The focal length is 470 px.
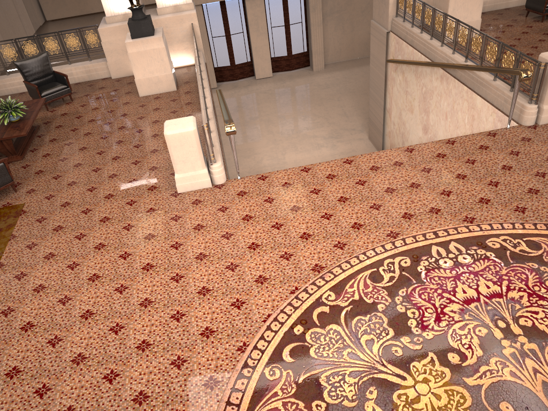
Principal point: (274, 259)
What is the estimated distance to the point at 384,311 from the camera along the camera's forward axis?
4136 millimetres

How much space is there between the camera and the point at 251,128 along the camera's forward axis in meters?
14.1

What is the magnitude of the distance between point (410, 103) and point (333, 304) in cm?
696

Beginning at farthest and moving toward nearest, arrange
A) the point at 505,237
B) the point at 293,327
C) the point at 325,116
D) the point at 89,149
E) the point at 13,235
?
the point at 325,116, the point at 89,149, the point at 13,235, the point at 505,237, the point at 293,327

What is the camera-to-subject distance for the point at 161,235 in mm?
5365

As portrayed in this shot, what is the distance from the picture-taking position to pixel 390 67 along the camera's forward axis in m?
10.4

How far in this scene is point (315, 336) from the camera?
4.01 m

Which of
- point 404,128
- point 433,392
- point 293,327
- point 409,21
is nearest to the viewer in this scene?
point 433,392

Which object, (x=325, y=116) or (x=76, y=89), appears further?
(x=325, y=116)

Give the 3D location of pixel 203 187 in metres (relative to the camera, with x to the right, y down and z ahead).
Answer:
(-0.91, -0.92, 6.03)

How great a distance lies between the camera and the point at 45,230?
5.72 meters

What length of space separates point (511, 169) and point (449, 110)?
119 inches

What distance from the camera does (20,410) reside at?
377cm

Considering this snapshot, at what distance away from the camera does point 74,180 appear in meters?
6.62

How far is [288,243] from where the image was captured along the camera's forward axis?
500cm

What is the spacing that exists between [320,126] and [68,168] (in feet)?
27.7

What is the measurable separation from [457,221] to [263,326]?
2.39 meters

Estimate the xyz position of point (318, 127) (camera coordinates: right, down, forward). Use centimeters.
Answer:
(129, -382, 1366)

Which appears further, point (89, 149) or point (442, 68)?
point (442, 68)

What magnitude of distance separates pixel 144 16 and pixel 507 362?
7.96 metres

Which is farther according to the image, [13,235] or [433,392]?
[13,235]

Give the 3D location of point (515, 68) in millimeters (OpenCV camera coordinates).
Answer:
(3062, -2419, 5976)

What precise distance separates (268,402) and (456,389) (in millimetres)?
1399
